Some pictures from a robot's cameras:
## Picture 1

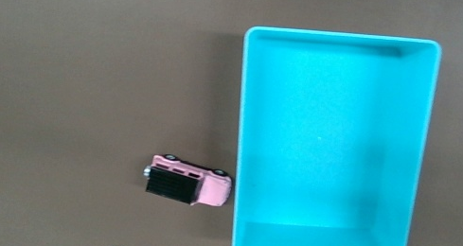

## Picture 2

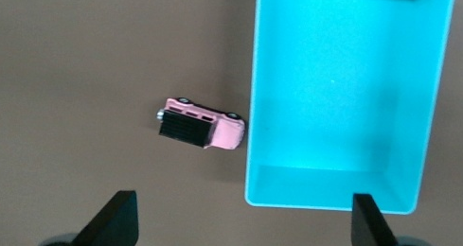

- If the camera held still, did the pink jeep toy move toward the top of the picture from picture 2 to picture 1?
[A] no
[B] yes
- A
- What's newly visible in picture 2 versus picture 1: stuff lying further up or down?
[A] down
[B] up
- A
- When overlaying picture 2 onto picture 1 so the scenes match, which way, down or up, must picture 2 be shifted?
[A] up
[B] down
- B
